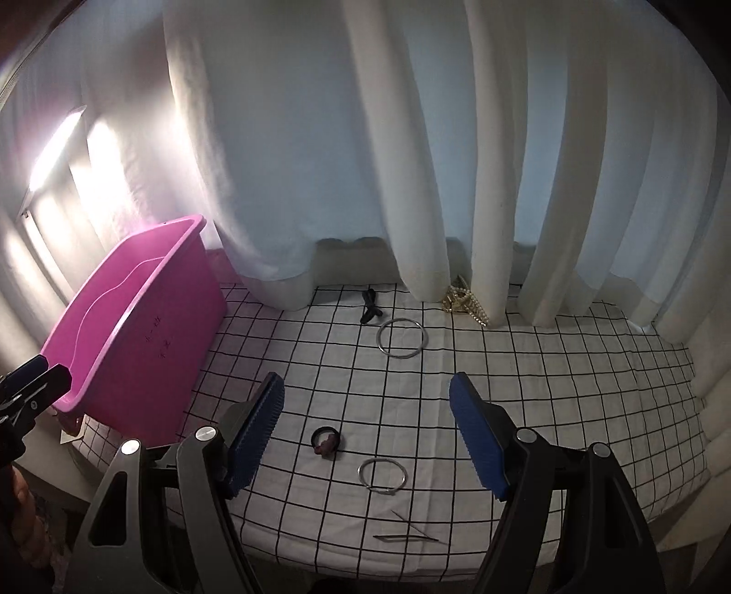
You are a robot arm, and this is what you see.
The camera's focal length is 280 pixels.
(1) Depth reading at the surface at <562, 226>? Tell me briefly.
Solution: The depth is 273 millimetres.
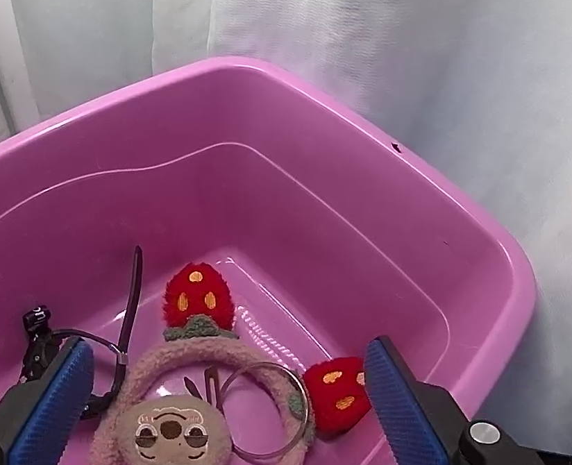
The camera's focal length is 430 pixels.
(2) Depth reading at the surface at <296, 204>? Tell me briefly.
Solution: The depth is 302 millimetres.
